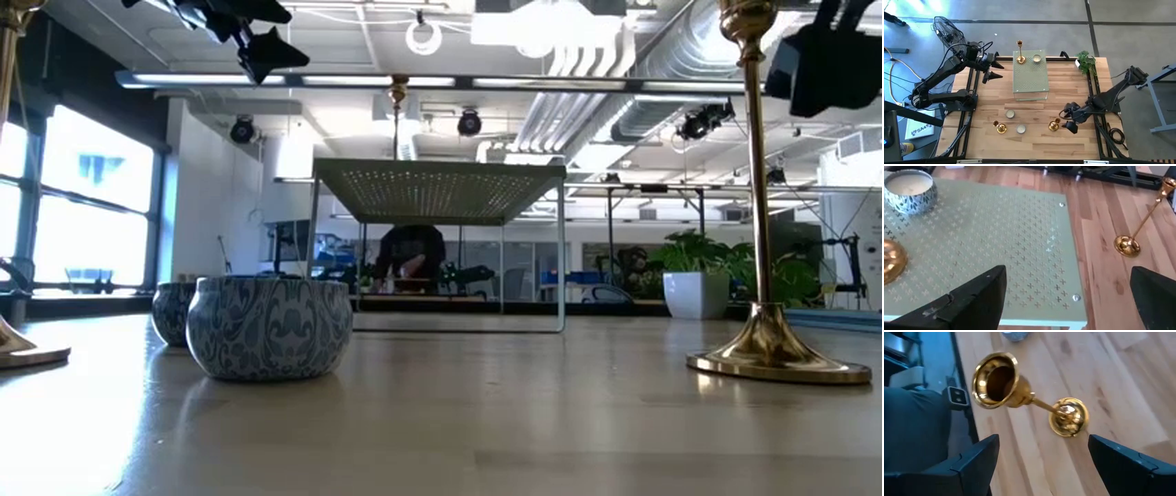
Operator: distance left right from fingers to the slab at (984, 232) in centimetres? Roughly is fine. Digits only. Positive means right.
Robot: -10
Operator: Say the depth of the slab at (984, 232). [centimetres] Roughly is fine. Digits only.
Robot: 31
